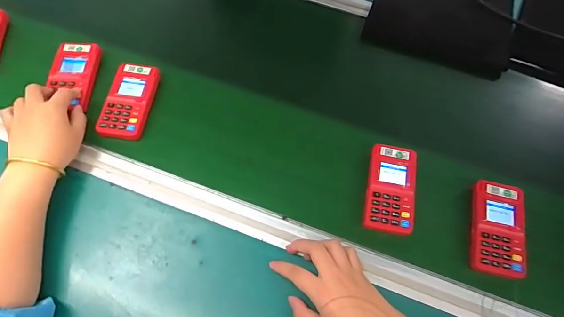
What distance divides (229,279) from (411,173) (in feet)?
0.919

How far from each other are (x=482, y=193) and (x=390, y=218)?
0.448 ft

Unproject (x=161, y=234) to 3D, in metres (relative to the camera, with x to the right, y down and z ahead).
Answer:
(-0.154, 0.098, 0.469)

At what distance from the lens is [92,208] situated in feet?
1.573

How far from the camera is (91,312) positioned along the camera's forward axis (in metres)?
0.428

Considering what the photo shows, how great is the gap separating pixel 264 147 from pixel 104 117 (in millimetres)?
236

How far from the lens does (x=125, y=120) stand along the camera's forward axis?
52.7 centimetres

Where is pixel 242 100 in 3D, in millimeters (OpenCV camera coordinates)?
(-59, -86, 545)

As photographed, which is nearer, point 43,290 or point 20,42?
point 43,290

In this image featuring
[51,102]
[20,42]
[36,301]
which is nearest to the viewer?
[36,301]

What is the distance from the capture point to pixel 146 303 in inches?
17.28

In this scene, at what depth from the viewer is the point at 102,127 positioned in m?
0.523

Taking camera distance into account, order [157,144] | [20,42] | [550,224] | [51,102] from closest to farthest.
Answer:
[51,102], [157,144], [550,224], [20,42]

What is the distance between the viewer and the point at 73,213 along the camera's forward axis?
1.548 feet

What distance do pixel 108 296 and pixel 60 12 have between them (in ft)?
5.131

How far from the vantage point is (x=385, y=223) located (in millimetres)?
473

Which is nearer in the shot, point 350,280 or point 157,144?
point 350,280

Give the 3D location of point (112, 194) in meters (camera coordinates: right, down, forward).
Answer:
(-0.228, 0.048, 0.492)

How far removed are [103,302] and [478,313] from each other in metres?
0.448

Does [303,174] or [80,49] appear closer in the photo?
[303,174]

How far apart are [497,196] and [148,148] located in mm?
494

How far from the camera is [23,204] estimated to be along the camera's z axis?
42.5 centimetres

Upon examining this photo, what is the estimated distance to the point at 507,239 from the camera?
18.44 inches
